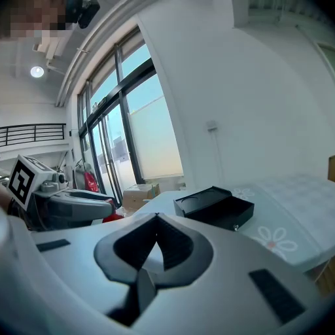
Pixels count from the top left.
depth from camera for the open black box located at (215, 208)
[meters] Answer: Around 0.38 m.
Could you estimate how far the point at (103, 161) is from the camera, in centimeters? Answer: That's 219 cm.
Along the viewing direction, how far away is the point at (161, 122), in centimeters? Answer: The depth is 138 cm.
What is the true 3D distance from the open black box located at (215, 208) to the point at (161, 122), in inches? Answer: roughly 52 in
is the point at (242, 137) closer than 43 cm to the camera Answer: no
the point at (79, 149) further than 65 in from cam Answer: yes
